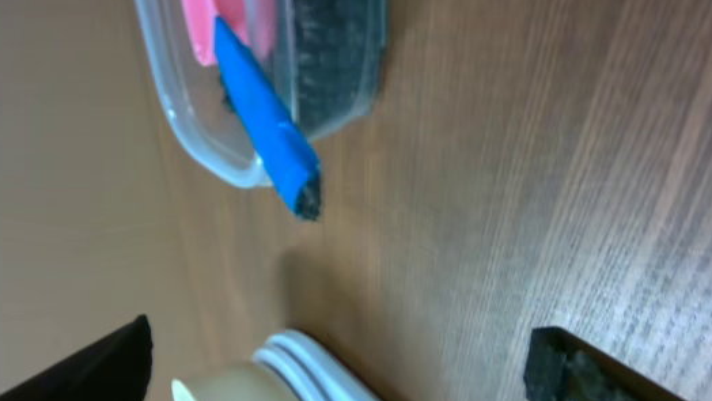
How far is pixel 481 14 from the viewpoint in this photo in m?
0.158

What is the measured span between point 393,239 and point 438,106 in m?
0.083

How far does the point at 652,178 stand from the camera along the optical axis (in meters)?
0.133

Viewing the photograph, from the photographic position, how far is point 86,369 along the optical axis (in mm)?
71

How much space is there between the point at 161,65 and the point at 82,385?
191 mm

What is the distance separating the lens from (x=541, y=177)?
161 millimetres

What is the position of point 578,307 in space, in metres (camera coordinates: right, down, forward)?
(0.083, 0.040, 0.168)

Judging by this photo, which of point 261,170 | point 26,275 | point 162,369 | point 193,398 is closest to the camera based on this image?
point 261,170

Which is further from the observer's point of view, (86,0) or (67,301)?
(67,301)

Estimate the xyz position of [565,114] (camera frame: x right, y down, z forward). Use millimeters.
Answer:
(70, -29, 147)

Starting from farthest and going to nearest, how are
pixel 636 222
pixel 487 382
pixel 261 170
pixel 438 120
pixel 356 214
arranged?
pixel 356 214, pixel 487 382, pixel 438 120, pixel 261 170, pixel 636 222

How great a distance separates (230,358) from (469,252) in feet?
1.660

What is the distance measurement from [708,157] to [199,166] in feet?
1.393

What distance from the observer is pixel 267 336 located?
460 millimetres

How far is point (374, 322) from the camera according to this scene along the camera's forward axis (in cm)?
28.4

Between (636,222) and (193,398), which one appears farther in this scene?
(193,398)

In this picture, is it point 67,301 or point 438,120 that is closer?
point 438,120

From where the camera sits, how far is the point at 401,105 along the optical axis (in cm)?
20.4

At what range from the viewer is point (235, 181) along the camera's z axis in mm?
191

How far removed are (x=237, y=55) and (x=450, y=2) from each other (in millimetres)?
83

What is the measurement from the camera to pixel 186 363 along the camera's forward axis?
0.670 m

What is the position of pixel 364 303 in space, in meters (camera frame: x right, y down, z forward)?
(0.006, 0.066, 0.287)

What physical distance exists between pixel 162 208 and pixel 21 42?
23.4 cm
